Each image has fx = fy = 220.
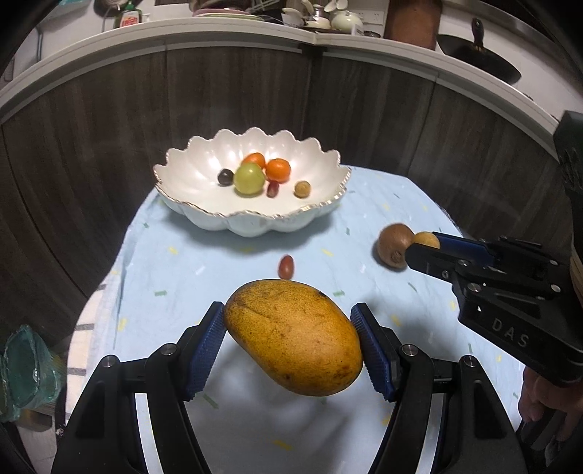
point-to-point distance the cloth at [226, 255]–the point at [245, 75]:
48 centimeters
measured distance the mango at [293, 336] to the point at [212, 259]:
19 centimeters
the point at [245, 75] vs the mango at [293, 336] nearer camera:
The mango at [293, 336]
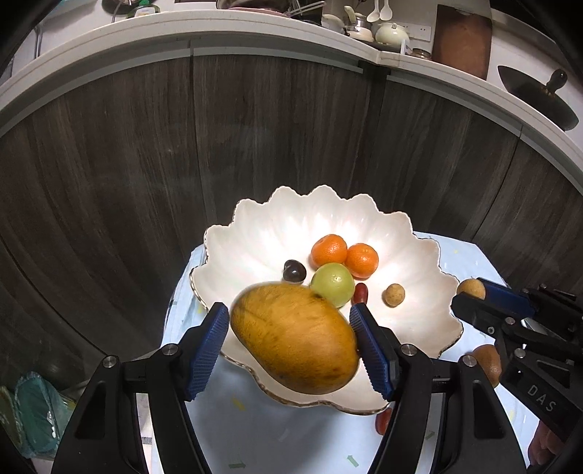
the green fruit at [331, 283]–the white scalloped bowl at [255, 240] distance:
11 centimeters
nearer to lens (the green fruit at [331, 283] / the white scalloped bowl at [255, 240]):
The green fruit
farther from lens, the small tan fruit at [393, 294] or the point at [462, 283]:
The small tan fruit at [393, 294]
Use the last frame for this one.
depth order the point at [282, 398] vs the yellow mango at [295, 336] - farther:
The point at [282, 398]
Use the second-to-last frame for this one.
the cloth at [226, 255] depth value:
25 centimeters
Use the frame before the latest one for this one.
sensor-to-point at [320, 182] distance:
35 centimeters
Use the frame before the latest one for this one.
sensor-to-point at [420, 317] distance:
22 centimeters
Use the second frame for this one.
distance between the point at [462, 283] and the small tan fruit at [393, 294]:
12 centimeters
